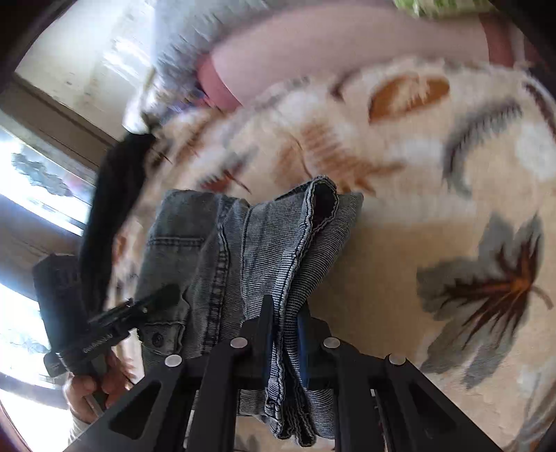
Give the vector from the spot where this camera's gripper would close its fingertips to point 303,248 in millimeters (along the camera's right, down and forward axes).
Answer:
(11, -34, -19)

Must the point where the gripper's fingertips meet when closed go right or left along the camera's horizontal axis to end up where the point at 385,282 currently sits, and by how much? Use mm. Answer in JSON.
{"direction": "right", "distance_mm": 81}

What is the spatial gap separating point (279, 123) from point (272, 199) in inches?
5.91

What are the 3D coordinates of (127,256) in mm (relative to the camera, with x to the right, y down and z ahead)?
(-371, 30, 419)

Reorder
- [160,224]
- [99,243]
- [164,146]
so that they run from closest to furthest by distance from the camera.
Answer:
1. [160,224]
2. [99,243]
3. [164,146]

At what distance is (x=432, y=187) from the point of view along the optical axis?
0.153 m

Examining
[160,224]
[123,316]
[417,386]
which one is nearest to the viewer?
[417,386]

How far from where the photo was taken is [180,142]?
0.486 m

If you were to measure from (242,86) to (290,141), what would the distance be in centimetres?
29.0

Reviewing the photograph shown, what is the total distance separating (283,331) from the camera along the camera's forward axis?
0.094 metres

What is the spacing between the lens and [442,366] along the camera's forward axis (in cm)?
10.1

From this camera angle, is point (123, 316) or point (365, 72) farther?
point (365, 72)

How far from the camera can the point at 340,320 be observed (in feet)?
0.521

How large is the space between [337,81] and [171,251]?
36.5cm

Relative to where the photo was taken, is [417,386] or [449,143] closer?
[417,386]

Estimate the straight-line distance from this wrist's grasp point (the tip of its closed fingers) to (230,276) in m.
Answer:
0.059

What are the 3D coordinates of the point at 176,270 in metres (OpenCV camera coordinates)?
(-0.094, 0.024, 0.176)

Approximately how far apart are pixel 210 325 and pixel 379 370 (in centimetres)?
12.7

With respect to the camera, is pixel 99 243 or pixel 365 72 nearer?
pixel 365 72

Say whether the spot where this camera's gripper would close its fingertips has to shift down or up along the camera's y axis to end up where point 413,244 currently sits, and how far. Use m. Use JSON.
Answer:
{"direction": "up", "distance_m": 0.036}

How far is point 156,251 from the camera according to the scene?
0.590 ft

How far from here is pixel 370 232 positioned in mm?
171

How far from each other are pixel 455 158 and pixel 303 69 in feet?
1.198

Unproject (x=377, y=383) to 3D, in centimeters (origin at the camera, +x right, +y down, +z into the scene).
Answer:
(3.5, 5.0, 5.9)

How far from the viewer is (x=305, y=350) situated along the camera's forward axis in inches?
2.80

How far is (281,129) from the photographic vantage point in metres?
0.292

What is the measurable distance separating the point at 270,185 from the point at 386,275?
0.173m
